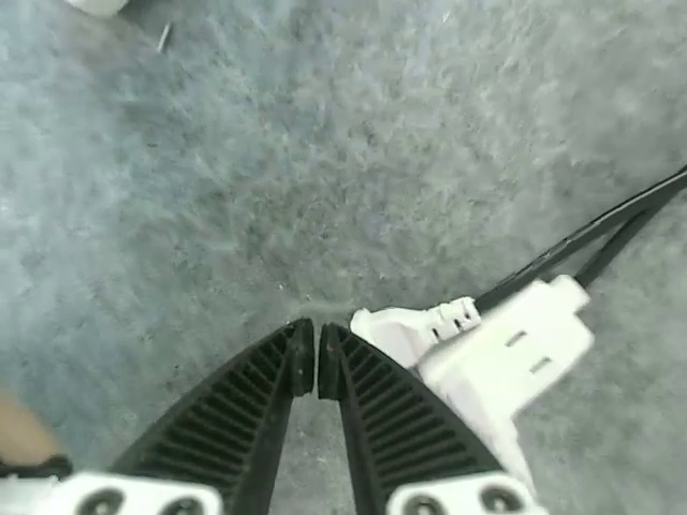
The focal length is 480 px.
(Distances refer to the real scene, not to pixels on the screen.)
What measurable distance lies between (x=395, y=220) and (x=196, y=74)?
0.253 ft

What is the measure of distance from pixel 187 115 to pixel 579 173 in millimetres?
127

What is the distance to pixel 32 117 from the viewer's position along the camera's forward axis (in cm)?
15.3

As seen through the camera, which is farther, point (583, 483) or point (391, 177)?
point (583, 483)

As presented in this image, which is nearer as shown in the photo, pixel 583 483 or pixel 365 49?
pixel 365 49

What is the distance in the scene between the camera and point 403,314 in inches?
6.20

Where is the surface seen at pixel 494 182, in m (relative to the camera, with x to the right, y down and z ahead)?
(0.045, -0.024, 0.157)

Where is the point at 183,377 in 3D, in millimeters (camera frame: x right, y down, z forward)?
(-60, 42, 170)

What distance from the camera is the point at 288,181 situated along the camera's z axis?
15.7 cm

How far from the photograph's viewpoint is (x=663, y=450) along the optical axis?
17.6cm

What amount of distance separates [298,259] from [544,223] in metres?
0.082

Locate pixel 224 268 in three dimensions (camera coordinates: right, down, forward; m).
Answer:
(-0.043, 0.004, 0.162)

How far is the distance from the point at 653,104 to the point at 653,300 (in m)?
0.065

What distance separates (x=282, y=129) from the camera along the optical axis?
0.154 meters

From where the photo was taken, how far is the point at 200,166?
6.14 inches

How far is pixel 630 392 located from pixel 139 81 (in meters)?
0.195

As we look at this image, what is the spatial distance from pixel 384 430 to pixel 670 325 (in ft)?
0.418

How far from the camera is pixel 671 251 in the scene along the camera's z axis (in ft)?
0.532

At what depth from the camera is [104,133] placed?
0.154 metres

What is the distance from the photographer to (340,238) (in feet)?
0.527
